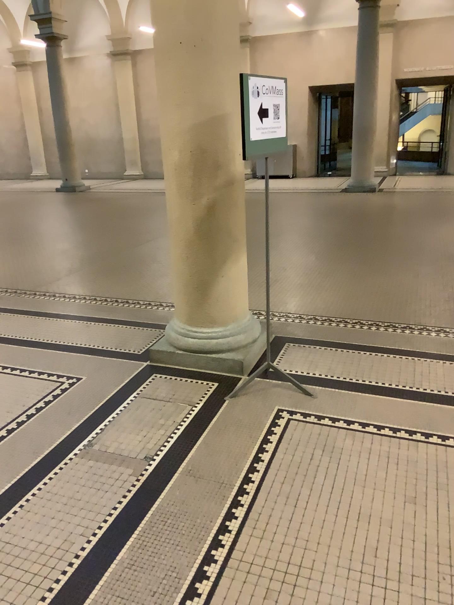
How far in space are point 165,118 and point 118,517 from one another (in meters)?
2.27

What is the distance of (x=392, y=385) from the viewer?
3123 mm

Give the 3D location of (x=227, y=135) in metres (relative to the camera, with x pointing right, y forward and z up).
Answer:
(0.01, 3.16, 1.01)

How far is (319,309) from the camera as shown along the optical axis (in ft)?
14.5

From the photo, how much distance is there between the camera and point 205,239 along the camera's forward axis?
328 centimetres

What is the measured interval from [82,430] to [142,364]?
0.86 metres

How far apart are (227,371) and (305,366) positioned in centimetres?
54

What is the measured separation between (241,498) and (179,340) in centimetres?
148

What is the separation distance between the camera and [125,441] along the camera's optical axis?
2.68 m

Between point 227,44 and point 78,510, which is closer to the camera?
point 78,510

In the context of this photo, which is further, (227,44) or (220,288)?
(220,288)

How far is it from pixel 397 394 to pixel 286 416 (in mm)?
712

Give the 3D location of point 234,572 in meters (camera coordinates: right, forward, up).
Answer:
(0.03, 1.88, -1.04)

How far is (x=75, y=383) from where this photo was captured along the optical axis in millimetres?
3352

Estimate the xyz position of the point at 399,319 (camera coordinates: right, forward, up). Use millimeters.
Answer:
(1447, 4184, -193)

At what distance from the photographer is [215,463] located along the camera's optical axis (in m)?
2.48

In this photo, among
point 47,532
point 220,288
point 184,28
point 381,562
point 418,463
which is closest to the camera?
point 381,562

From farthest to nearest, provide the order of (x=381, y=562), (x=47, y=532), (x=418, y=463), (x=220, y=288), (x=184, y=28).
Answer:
(x=220, y=288), (x=184, y=28), (x=418, y=463), (x=47, y=532), (x=381, y=562)

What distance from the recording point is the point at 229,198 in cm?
328

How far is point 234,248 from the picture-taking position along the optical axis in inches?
133

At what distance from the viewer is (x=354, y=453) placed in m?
2.50

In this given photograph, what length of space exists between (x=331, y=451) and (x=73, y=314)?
9.41 ft

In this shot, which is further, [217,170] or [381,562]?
[217,170]
